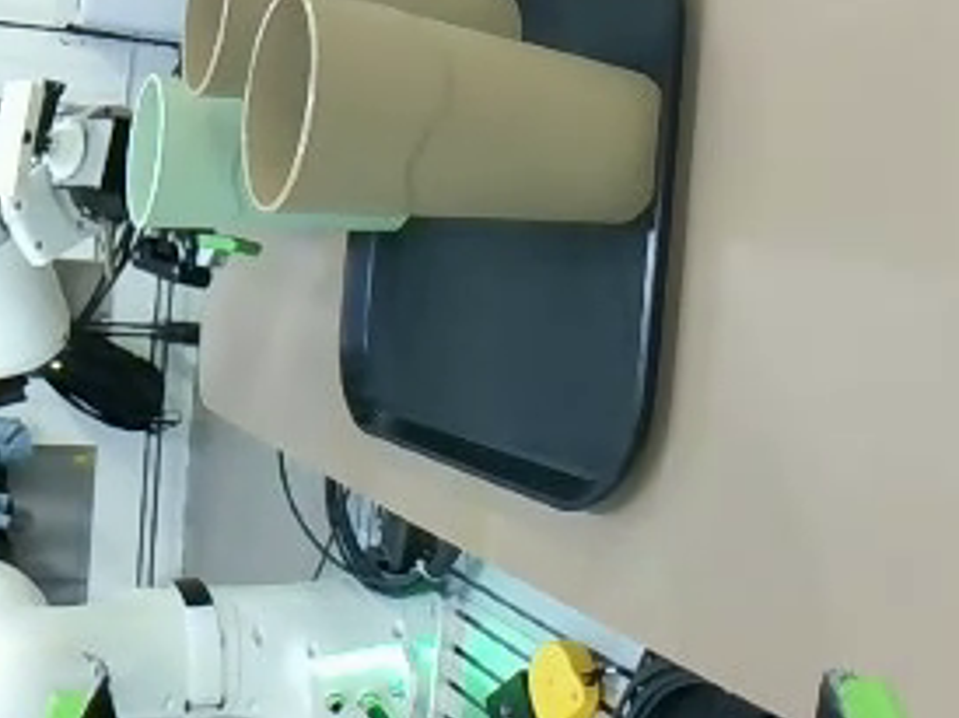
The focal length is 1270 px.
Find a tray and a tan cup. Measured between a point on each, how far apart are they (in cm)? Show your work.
Tray: pixel (502, 341), depth ~ 63.4 cm
Tan cup: pixel (379, 113), depth ~ 44.4 cm
Offset in the image plane ~ 9.4 cm
Depth offset = 63.4 - 44.4 = 19.0 cm
Straight-line distance = sqrt(offset in the image plane**2 + depth offset**2) = sqrt(9.4**2 + 19.0**2) = 21.2 cm
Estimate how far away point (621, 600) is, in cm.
53.0
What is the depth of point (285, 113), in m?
0.508
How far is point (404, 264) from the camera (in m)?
0.750
